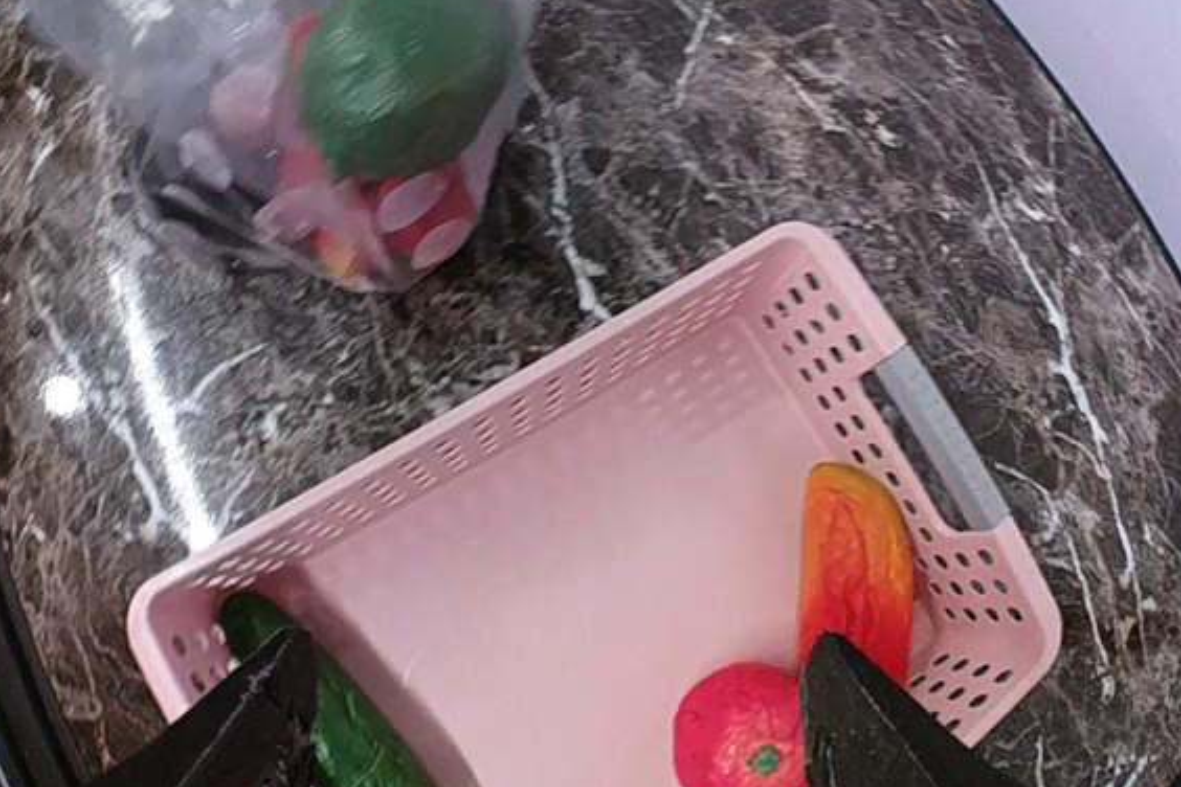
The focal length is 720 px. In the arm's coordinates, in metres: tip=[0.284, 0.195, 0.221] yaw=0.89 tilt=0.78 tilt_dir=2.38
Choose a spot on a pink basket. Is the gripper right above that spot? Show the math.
Pink basket: pixel (528, 572)
Going straight down, the gripper lands at: (527, 593)
Error right in the picture ≈ 0.000 m
Error up in the picture ≈ 0.009 m
Picture right, in the arm's axes = (cos(yaw), sin(yaw)) = (cos(0.89), sin(0.89)) = (0.629, 0.777)
Picture up, in the arm's axes = (-sin(yaw), cos(yaw)) = (-0.777, 0.629)
Move = error right × picture right + error up × picture up = 0.000 × (0.629, 0.777) + 0.009 × (-0.777, 0.629) = (-0.007, 0.006) m
Goal = tip + move = (0.284, 0.195) + (-0.007, 0.006) = (0.277, 0.201) m
Distance to move = √((-0.007)² + 0.006²) = 0.009 m
Lined up (within 0.02 m)? 0.009 < 0.02, so yes
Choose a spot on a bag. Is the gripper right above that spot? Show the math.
Bag: pixel (361, 59)
Going straight down, the gripper lands at: (527, 593)
Error right in the picture ≈ -0.052 m
Error up in the picture ≈ 0.150 m
Picture right, in the arm's axes = (cos(yaw), sin(yaw)) = (cos(0.89), sin(0.89)) = (0.629, 0.777)
Picture up, in the arm's axes = (-sin(yaw), cos(yaw)) = (-0.777, 0.629)
Move = error right × picture right + error up × picture up = -0.052 × (0.629, 0.777) + 0.150 × (-0.777, 0.629) = (-0.149, 0.054) m
Goal = tip + move = (0.284, 0.195) + (-0.149, 0.054) = (0.135, 0.249) m
Distance to move = √((-0.149)² + 0.054²) = 0.158 m
Lined up (within 0.02 m)? 0.158 ≥ 0.02, so no
